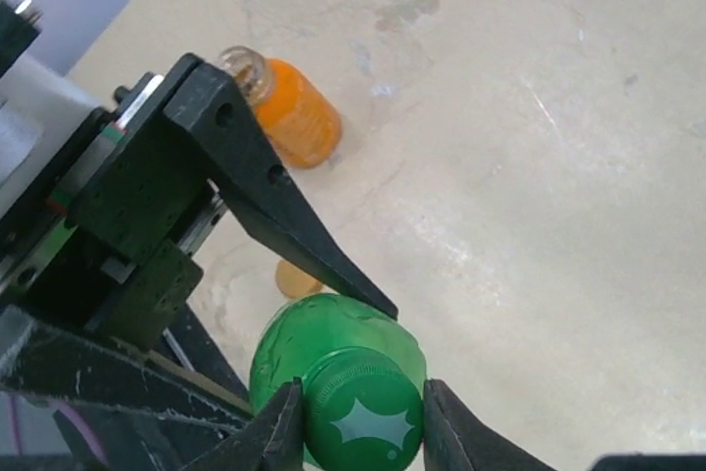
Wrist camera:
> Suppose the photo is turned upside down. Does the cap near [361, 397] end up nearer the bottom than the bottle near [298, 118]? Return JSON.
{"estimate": "no"}
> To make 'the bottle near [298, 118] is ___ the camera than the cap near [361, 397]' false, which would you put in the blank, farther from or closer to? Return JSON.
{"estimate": "closer to"}
